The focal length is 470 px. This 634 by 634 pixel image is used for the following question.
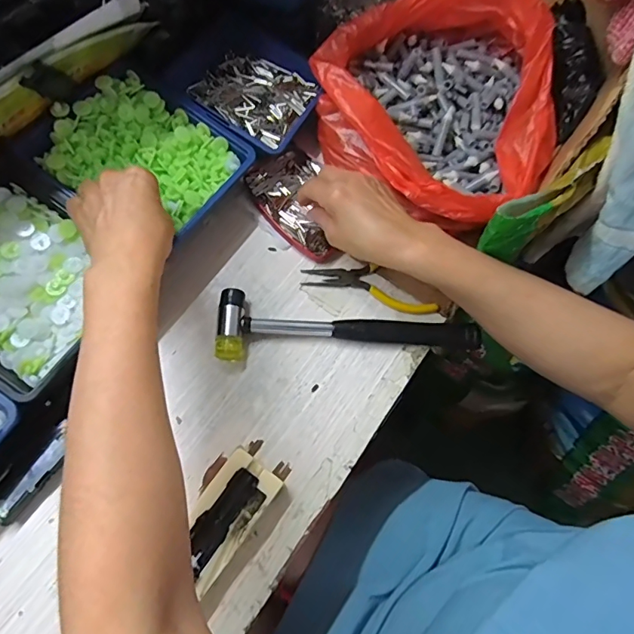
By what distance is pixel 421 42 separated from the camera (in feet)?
1.615

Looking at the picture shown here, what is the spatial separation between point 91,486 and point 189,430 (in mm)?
177

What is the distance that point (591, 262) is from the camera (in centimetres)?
43.8

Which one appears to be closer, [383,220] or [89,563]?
[89,563]

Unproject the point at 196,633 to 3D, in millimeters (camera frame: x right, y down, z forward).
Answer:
(-55, 142, 220)

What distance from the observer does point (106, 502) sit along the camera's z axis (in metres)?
0.216

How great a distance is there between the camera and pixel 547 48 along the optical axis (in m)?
0.427

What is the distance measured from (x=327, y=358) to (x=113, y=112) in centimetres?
29.9

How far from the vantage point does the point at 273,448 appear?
0.398 meters

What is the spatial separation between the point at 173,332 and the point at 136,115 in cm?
20.5

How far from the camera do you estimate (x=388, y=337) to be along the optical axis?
1.425ft

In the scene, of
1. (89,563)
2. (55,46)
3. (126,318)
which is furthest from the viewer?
(55,46)

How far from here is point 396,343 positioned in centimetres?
43.4

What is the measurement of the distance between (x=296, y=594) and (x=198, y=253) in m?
0.345

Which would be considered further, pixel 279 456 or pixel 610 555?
pixel 279 456

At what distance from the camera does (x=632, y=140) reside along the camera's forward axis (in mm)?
350

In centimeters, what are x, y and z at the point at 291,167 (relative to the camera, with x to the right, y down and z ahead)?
(-2.7, -15.8, 48.3)

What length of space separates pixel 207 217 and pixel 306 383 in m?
0.193

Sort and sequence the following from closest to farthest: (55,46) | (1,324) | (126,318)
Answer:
(126,318), (55,46), (1,324)

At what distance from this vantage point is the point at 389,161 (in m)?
0.428

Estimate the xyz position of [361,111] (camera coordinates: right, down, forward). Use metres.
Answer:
(0.039, -0.185, 0.414)

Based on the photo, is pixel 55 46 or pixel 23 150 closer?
pixel 55 46

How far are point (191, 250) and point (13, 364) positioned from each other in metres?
0.181
